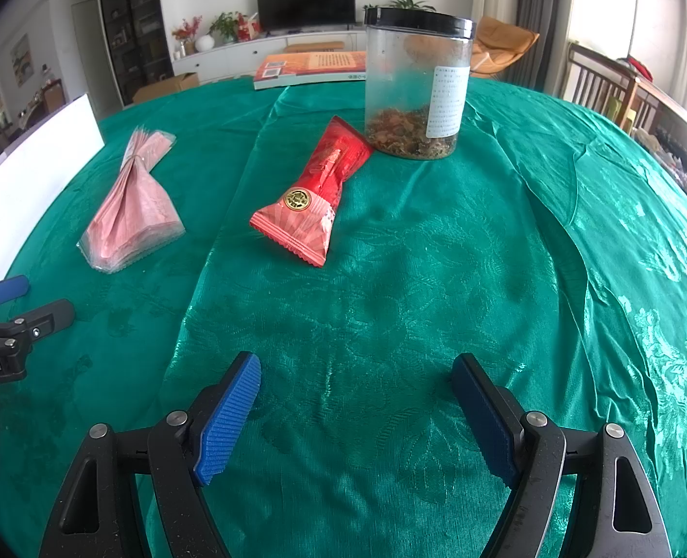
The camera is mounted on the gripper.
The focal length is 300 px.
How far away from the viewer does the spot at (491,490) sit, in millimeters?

81 mm.

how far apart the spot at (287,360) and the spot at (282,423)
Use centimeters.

2.7 cm.

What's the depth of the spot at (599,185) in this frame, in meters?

0.206 m.

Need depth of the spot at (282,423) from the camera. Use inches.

4.1 in.

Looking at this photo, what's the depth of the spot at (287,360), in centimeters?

12.1 cm.

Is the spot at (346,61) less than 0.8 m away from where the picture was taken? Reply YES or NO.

YES.

